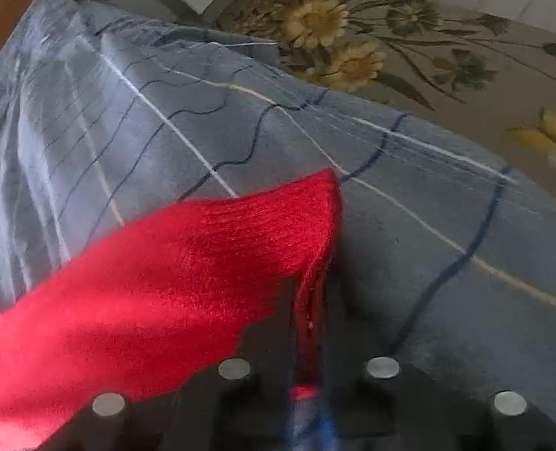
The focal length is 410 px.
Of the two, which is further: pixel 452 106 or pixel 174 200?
pixel 452 106

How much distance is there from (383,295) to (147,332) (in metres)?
0.085

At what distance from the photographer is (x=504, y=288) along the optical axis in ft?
0.303

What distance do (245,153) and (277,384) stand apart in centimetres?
10.0

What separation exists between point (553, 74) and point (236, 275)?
32.67 inches

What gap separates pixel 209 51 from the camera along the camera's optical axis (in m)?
0.260

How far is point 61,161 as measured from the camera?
0.276 metres

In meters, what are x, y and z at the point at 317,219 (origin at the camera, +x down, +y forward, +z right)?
(-0.002, 0.119, 0.012)

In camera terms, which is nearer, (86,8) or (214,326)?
(214,326)

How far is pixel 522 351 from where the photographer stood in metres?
0.083

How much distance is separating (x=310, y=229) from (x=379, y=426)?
63 mm

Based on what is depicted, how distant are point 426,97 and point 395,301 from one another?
83.9 cm

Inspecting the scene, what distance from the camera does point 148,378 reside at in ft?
0.449

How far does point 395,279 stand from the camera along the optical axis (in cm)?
10.5

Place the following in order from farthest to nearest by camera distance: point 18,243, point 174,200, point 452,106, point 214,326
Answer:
point 452,106 → point 18,243 → point 174,200 → point 214,326

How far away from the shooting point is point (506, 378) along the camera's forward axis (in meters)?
0.081

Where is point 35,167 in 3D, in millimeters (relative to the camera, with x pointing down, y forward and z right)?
(-50, 343, -236)

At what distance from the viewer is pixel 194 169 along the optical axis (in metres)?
0.163

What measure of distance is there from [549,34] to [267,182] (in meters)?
0.885

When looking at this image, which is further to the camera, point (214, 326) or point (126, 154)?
point (126, 154)

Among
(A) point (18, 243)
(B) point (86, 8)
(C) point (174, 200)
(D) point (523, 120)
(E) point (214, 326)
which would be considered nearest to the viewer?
(E) point (214, 326)

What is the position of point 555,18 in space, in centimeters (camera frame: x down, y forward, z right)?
(-44.8, 66.2, 61.0)

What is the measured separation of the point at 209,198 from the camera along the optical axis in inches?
5.84
